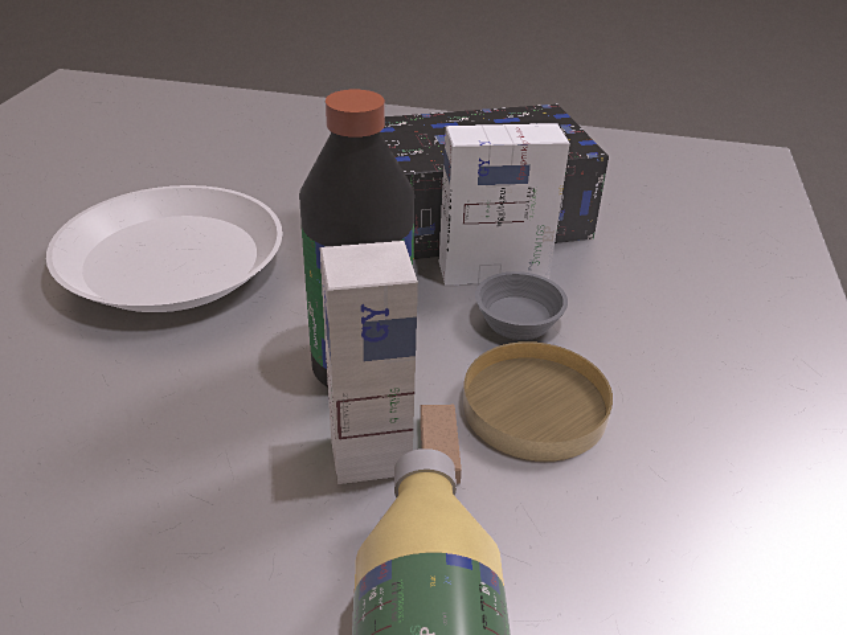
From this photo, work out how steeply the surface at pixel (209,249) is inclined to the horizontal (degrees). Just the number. 0
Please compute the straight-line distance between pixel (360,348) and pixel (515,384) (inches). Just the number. 5.8
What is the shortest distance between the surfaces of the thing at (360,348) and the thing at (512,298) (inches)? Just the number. 4.0
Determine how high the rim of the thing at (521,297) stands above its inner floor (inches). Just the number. 0.6
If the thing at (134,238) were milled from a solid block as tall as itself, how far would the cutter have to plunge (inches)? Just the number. 0.7
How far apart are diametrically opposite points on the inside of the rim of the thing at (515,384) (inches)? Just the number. 3.3
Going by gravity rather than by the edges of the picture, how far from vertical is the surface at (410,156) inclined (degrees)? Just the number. 90
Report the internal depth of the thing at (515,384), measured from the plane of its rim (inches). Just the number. 0.5
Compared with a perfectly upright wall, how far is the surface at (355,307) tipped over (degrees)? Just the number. 0
